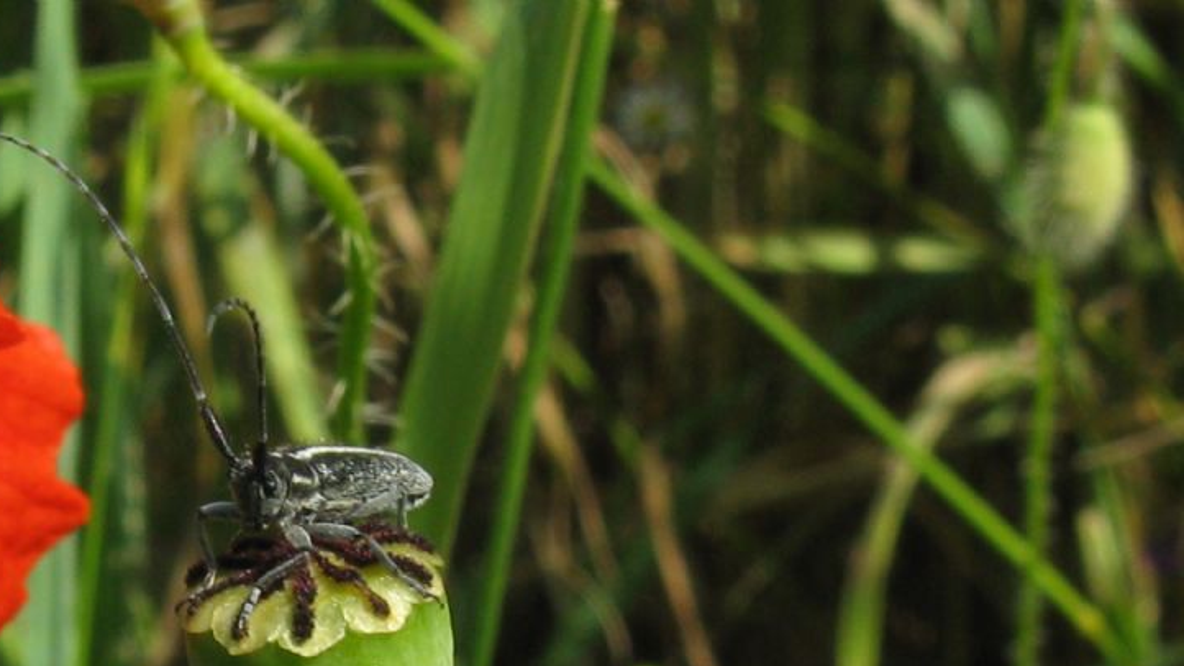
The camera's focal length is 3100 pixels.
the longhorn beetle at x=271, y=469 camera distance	0.144m
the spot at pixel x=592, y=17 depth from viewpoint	0.169m
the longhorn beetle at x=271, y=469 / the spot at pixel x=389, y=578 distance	0.007m
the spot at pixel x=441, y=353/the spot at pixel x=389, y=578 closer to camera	The spot at pixel x=389, y=578
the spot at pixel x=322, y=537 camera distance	0.146m
